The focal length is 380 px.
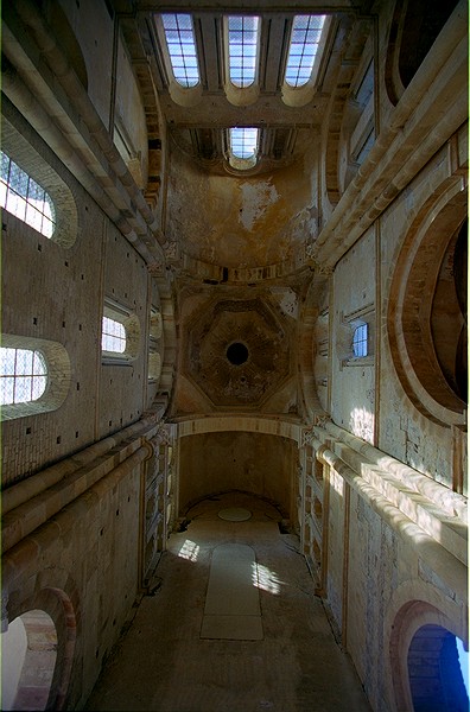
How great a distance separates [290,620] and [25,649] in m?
5.64

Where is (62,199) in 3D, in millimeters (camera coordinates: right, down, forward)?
(-2403, -2172, 5273)

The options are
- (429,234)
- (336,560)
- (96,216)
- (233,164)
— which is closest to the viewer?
(429,234)

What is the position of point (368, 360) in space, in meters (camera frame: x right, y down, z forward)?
(2.44, 0.08, 6.94)

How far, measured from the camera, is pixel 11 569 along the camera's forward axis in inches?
136

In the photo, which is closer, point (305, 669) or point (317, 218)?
point (305, 669)

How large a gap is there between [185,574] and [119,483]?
4.06 meters

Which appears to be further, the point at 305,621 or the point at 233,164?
the point at 233,164

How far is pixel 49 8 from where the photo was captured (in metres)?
4.28

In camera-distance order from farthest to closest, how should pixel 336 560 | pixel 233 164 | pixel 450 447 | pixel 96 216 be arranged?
1. pixel 233 164
2. pixel 336 560
3. pixel 96 216
4. pixel 450 447

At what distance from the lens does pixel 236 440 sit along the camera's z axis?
14.8 meters

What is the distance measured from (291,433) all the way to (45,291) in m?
8.57

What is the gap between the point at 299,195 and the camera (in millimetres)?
11250

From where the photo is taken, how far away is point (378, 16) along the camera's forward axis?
665 cm

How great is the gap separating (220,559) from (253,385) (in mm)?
5550

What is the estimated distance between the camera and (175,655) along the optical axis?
6.50 meters

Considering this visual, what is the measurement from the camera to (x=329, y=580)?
324 inches

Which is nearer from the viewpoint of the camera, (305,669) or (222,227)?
(305,669)

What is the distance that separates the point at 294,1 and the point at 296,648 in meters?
11.6

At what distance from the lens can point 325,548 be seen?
847 cm

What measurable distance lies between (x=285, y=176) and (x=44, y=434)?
1052cm

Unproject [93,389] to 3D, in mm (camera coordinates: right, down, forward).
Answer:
(-2301, 549, 6148)

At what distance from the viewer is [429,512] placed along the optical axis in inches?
156
